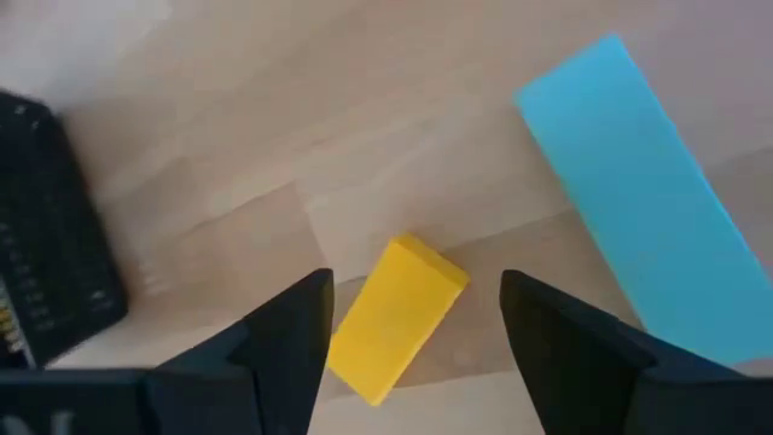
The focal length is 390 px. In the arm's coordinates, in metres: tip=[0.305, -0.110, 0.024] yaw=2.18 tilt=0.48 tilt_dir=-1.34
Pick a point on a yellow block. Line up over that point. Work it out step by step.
Yellow block: pixel (395, 317)
Where the gripper would land: (459, 247)
Error right in the picture ≈ -0.016 m
Error up in the picture ≈ -0.022 m
Picture right, in the arm's axes = (cos(yaw), sin(yaw)) = (cos(2.18), sin(2.18)) = (-0.572, 0.820)
Picture up, in the arm's axes = (-sin(yaw), cos(yaw)) = (-0.820, -0.572)
Move = error right × picture right + error up × picture up = -0.016 × (-0.572, 0.820) + (-0.022) × (-0.820, -0.572) = (0.027, -0.001) m
New position = tip + move = (0.305, -0.110) + (0.027, -0.001) = (0.332, -0.111) m
Length of the move = √(0.027² + (-0.001)²) = 0.027 m
Already lined up (within 0.02 m)? 0.027 ≥ 0.02, so no
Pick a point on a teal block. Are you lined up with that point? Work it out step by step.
Teal block: pixel (632, 198)
Where the gripper would land: (459, 247)
Error right in the picture ≈ 0.050 m
Error up in the picture ≈ 0.023 m
Picture right, in the arm's axes = (cos(yaw), sin(yaw)) = (cos(2.18), sin(2.18)) = (-0.572, 0.820)
Picture up, in the arm's axes = (-sin(yaw), cos(yaw)) = (-0.820, -0.572)
Move = error right × picture right + error up × picture up = 0.050 × (-0.572, 0.820) + 0.023 × (-0.820, -0.572) = (-0.047, 0.028) m
New position = tip + move = (0.305, -0.110) + (-0.047, 0.028) = (0.258, -0.082) m
Length of the move = √((-0.047)² + 0.028²) = 0.055 m
Lined up (within 0.02 m)? 0.055 ≥ 0.02, so no
